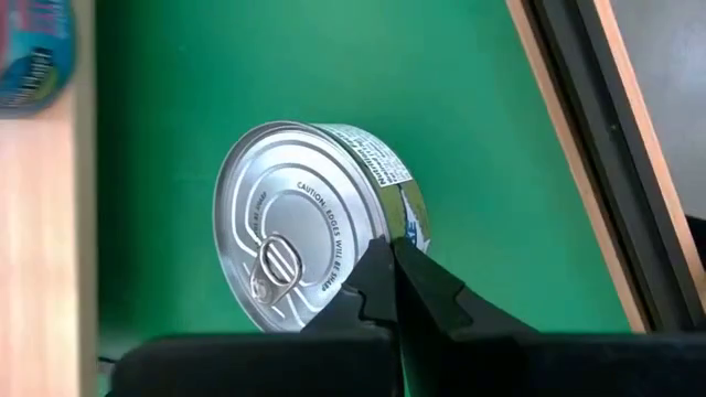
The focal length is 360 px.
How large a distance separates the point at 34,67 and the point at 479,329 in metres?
0.186

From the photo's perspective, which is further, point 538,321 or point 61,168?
point 538,321

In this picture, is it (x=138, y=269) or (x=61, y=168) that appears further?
(x=138, y=269)

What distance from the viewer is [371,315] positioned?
0.063 m

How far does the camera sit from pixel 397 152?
0.196 meters

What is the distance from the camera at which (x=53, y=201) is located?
0.573 feet

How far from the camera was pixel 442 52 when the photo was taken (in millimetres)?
185

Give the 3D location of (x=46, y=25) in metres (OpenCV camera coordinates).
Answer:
(-0.122, -0.069, 0.143)

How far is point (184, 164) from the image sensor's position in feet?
0.688

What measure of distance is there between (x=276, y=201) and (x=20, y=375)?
0.192 m

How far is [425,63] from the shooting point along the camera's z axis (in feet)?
0.611

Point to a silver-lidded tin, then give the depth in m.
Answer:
[303, 225], 0.125 m

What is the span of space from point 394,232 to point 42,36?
0.158 m

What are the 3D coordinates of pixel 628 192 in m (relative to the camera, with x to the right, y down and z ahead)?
(0.135, -0.003, 0.175)

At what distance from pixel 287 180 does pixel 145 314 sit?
0.174m

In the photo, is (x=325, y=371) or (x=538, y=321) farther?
(x=538, y=321)

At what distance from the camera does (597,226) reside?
19.1cm

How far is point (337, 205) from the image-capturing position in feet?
0.383
